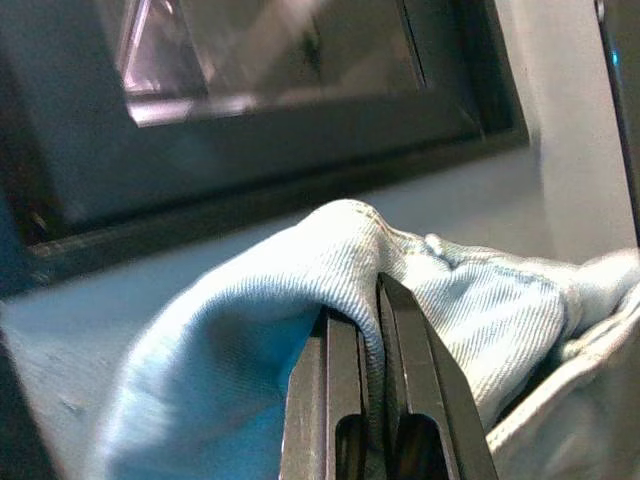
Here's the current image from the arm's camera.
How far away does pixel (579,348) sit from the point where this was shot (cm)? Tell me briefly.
From the lens, pixel (579,348) is about 10.7 cm away.
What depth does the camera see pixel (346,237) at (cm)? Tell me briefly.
Along the camera's viewing axis, pixel (346,237) is 9.5 cm out.
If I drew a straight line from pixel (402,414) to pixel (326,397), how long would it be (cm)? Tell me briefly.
distance from pixel (402,414) to pixel (326,397) is roughly 1.3 cm
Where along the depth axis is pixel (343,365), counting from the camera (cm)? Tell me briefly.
Measured from the camera, pixel (343,365) is 7.3 cm away.
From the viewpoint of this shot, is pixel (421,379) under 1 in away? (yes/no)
no
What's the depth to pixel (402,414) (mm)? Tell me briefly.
From the viewpoint of this photo, pixel (402,414) is 68 mm away.
